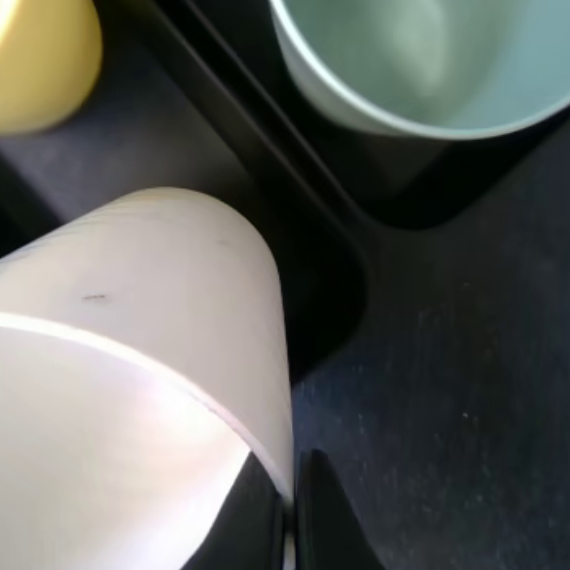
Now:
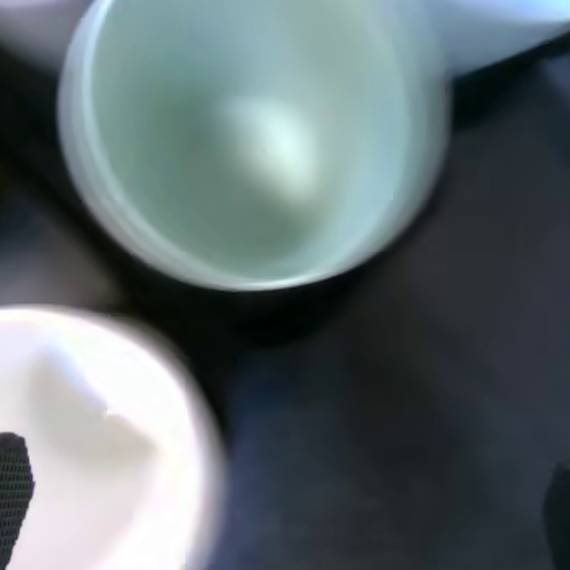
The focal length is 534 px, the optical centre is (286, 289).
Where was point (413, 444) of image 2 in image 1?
[519, 360]
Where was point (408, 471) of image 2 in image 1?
[510, 389]
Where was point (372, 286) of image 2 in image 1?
[497, 187]
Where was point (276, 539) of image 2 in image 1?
[367, 444]
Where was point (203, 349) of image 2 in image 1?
[311, 241]
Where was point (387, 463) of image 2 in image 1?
[489, 378]
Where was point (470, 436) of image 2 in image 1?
out of view
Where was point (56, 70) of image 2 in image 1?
out of view
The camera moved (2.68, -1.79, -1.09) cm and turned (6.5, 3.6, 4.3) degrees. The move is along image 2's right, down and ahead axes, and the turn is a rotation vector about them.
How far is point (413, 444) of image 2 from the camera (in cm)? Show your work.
Same point in image 1: (519, 360)
Lens distortion: small
Corrected for the turn = (519, 360) rotated by (-6.5, -3.6, -4.3) degrees = (491, 404)
Shift in x = 491 − 413 = 78 px
Pixels from centre = 491 − 286 = 205 px
Depth = (focal length × move right − pixels from centre × move ahead) / shift = (534 × 2.68 − 205 × (-1.09)) / 78 = (1431.12 − (-223.45)) / 78 = 1654.57 / 78 = 21.2 cm
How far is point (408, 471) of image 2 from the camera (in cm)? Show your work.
Same point in image 1: (510, 389)
Lens distortion: small
Corrected for the turn = (510, 389) rotated by (-6.5, -3.6, -4.3) degrees = (486, 434)
Shift in x = 486 − 408 = 78 px
Pixels from centre = 486 − 286 = 200 px
Depth = (focal length × move right − pixels from centre × move ahead) / shift = (534 × 2.68 − 200 × (-1.09)) / 78 = (1431.12 − (-218)) / 78 = 1649.12 / 78 = 21.1 cm
